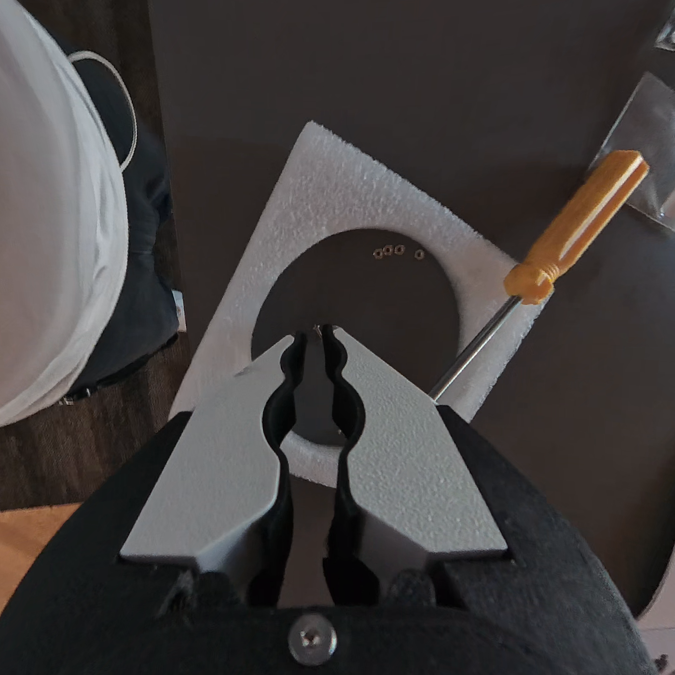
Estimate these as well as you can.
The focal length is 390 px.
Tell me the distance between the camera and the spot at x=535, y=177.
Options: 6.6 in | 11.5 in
6.6 in

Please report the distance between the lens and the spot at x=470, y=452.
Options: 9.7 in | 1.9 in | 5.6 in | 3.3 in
3.3 in

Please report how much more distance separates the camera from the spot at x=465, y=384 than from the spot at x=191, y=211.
0.9 in.

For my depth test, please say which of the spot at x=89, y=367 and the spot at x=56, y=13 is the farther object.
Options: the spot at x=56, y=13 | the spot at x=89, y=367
the spot at x=56, y=13

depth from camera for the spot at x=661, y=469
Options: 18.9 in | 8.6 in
8.6 in

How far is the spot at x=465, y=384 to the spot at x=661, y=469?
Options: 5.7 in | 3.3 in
5.7 in

